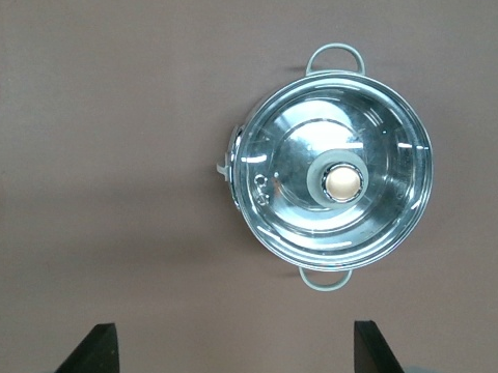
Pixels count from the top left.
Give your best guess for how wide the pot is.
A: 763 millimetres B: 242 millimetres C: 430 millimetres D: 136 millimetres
B
